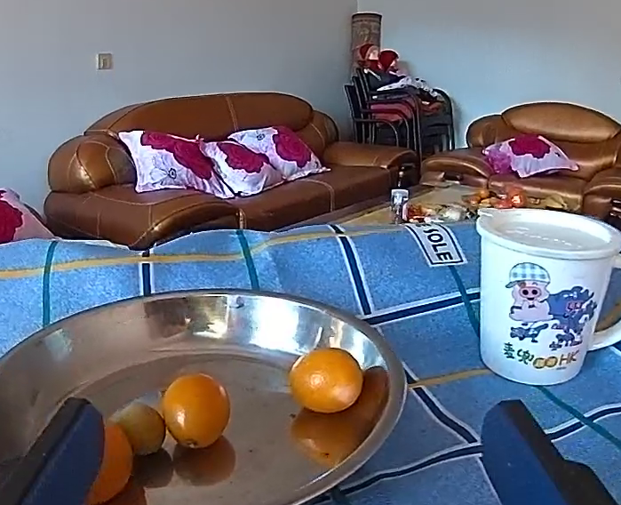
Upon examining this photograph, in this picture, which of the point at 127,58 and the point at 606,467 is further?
the point at 127,58

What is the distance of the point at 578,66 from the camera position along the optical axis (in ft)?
11.719

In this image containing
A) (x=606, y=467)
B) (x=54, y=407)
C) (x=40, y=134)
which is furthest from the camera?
(x=40, y=134)

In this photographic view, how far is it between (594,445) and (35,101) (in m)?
2.797

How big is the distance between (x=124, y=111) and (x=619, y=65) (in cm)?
340.9

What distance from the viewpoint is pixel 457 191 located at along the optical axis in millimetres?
2428

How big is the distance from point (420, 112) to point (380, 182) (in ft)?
3.028

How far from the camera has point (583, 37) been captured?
3496 mm

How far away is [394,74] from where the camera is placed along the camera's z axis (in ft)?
13.273

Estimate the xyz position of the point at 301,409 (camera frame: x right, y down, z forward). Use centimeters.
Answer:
(-0.5, 9.1, 30.8)

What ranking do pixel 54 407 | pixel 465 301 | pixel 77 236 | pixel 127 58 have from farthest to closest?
1. pixel 127 58
2. pixel 77 236
3. pixel 465 301
4. pixel 54 407

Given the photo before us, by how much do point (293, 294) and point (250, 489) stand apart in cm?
15.7

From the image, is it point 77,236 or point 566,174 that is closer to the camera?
point 77,236

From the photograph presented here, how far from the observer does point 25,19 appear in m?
2.282

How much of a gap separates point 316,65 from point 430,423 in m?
4.117

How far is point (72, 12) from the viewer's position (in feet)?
8.151

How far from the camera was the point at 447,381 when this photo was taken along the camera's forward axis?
0.337 m

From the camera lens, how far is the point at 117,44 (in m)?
2.747

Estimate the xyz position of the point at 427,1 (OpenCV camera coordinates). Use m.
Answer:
(0.981, -2.069, 4.108)

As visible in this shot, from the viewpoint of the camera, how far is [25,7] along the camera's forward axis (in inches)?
89.24

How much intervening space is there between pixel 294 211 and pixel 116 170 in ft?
2.854

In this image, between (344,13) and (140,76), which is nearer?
(140,76)

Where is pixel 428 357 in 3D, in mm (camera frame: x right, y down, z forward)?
(82, 73, 368)
